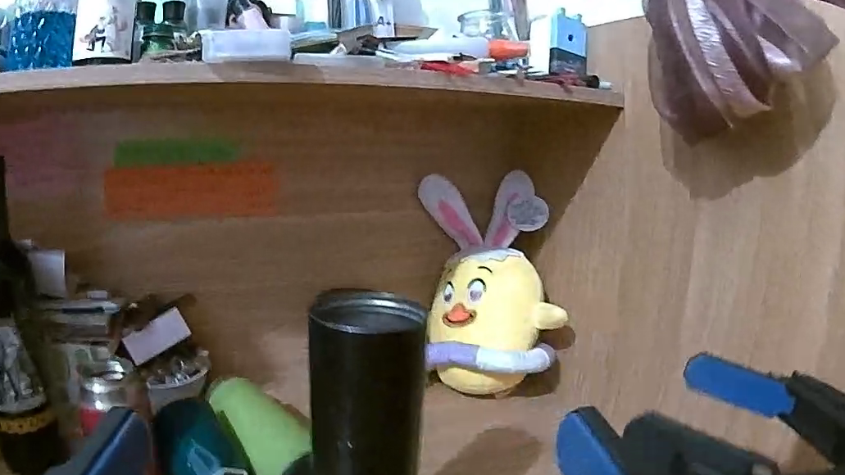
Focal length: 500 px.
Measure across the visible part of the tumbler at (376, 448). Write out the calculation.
Actual span ~ 5.8 cm
Endpoints: (312, 448), (419, 448)
Span in pixels = 419 - 312 = 107 px
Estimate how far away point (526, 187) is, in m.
0.620
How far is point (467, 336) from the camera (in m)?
0.560
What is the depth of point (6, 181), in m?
0.485
